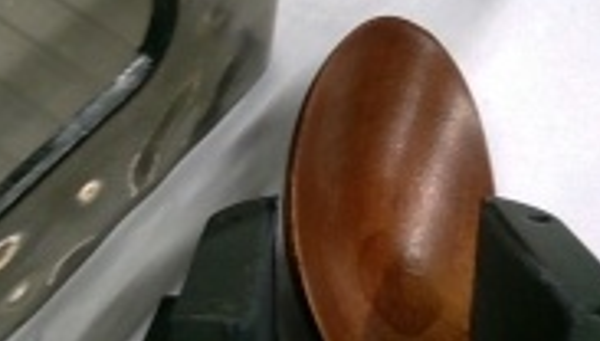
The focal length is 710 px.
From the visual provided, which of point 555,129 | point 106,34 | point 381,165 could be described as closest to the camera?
point 106,34

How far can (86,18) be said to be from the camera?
0.08m

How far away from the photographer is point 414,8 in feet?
0.50

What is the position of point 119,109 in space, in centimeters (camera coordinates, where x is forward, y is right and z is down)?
(9.4, -2.3, -0.8)

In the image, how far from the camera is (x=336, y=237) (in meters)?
0.10

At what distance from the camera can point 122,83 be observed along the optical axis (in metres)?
0.09

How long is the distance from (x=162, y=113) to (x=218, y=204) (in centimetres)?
2.3

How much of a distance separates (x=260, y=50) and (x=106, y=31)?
48 millimetres

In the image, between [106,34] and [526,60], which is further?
[526,60]

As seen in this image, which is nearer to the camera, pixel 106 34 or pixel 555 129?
pixel 106 34

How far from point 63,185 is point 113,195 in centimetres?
1.6

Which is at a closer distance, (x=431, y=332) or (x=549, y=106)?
(x=431, y=332)

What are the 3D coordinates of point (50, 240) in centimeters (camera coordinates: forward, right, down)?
(9.9, -3.5, 1.0)

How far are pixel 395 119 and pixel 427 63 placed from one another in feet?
0.05

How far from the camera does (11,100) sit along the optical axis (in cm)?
12.5

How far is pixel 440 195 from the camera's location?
0.345 ft

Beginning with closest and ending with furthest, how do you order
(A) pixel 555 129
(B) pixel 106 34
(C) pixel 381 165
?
(B) pixel 106 34, (C) pixel 381 165, (A) pixel 555 129

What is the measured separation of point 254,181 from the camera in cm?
12.6

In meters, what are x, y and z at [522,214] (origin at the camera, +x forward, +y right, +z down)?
(0.087, 0.028, 0.006)

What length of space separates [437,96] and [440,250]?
28 millimetres

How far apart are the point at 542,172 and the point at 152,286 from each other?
7.5cm

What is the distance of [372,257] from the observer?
0.316 ft

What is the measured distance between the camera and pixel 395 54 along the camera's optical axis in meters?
0.11
